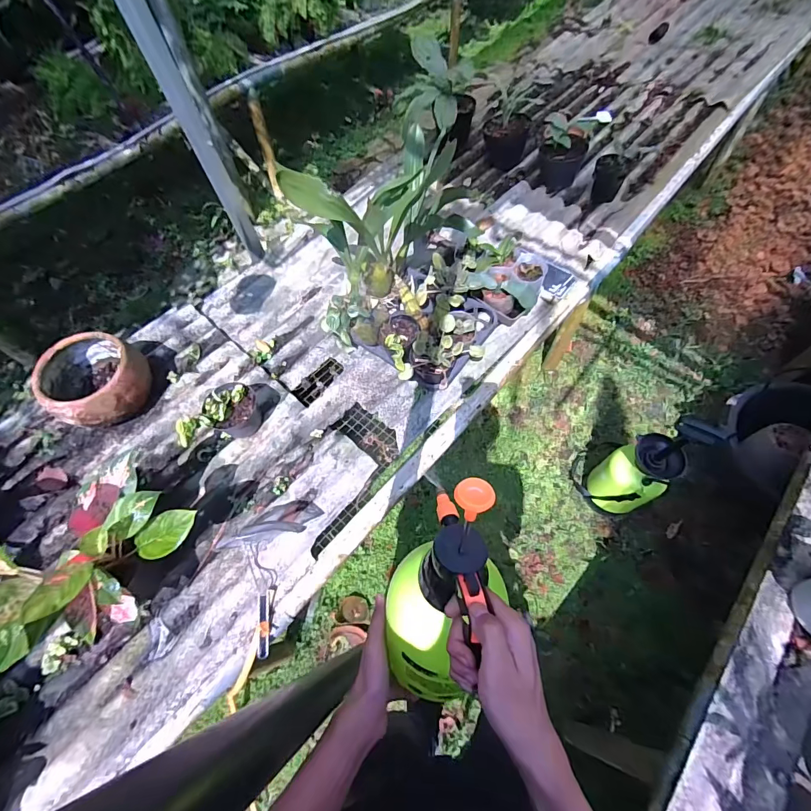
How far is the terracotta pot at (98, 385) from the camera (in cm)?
105.7
